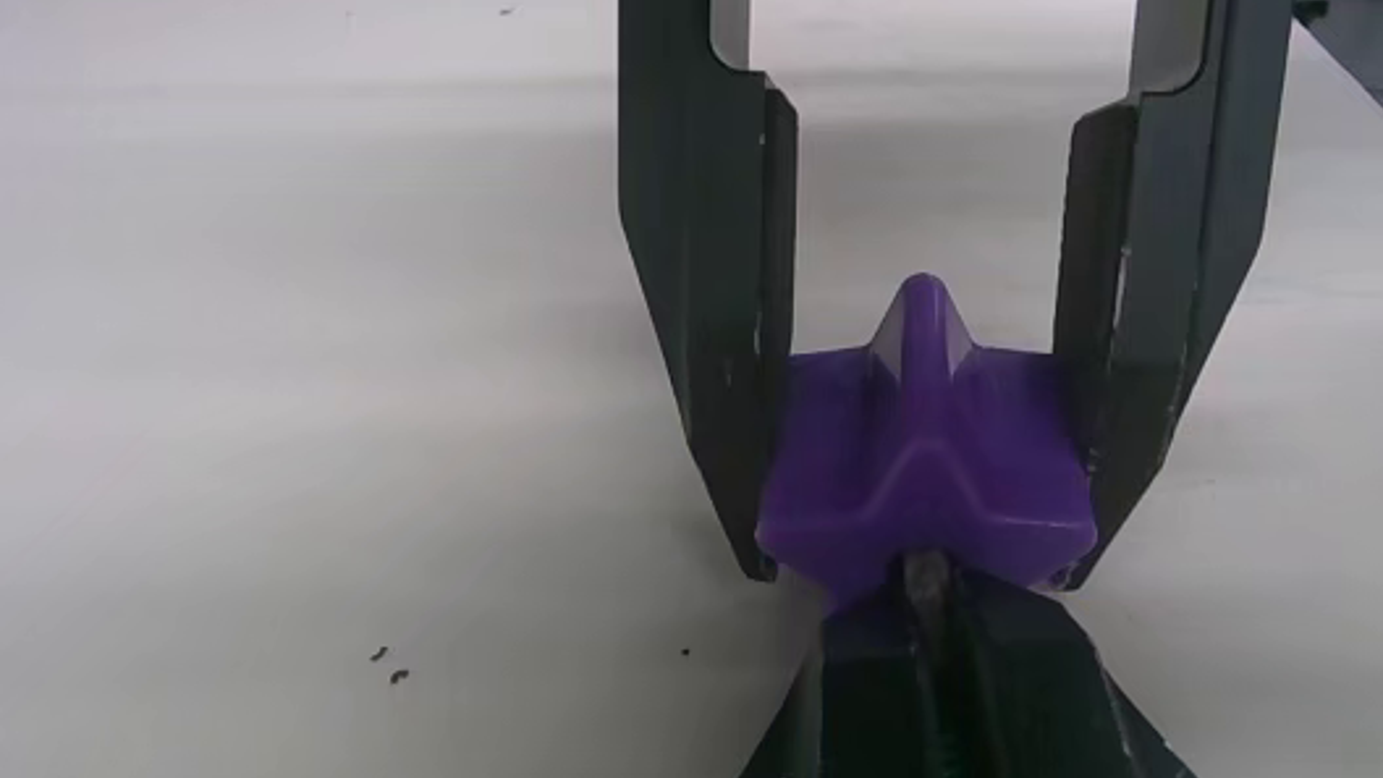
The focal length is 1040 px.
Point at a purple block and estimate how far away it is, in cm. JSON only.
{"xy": [923, 436], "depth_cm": 9.2}
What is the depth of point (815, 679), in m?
0.08
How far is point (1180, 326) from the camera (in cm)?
9.3
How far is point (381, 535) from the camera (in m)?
0.13
